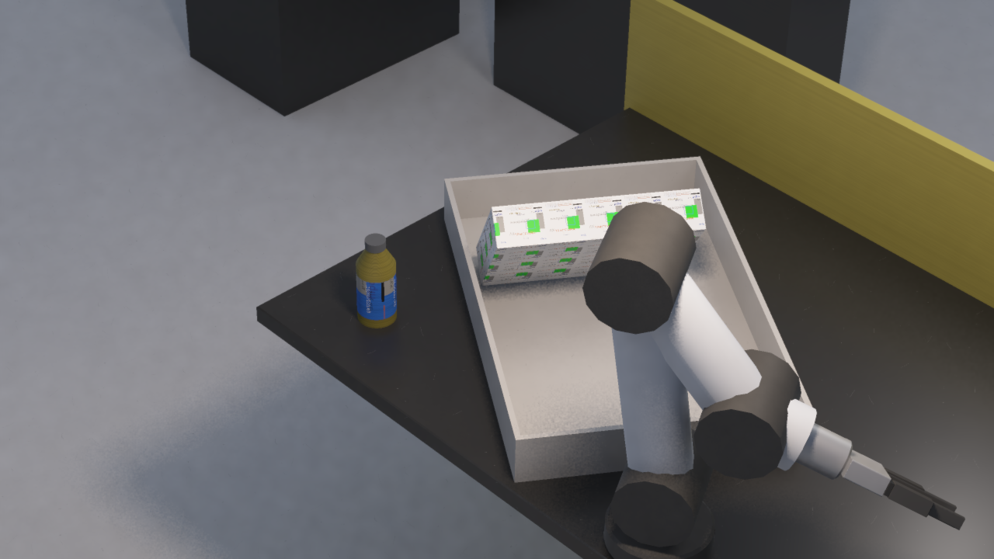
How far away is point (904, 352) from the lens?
118.50 inches

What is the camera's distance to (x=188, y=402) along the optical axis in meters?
3.97

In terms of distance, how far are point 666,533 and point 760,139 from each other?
90.2cm

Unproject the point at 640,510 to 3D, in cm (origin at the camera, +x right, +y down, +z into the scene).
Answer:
(17.6, 28.4, 260.1)

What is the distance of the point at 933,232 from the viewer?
3120mm

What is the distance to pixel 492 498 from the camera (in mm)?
3777

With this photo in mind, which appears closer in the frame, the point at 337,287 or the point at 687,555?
the point at 687,555

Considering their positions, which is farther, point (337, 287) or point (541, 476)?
point (337, 287)

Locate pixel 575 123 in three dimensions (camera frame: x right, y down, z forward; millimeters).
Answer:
(174, -348, 4705)

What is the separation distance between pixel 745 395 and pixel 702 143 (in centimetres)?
100.6

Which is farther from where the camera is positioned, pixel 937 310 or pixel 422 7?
pixel 422 7

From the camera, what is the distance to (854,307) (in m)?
3.09

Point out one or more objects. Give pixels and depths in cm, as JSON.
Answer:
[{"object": "box", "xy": [563, 234], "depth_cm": 293.9}]

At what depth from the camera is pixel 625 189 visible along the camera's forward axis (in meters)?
3.27

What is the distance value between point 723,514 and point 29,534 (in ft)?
4.80

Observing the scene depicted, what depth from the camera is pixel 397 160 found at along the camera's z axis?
4624 mm

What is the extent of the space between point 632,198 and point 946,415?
52.6cm

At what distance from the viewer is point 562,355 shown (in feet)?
9.81
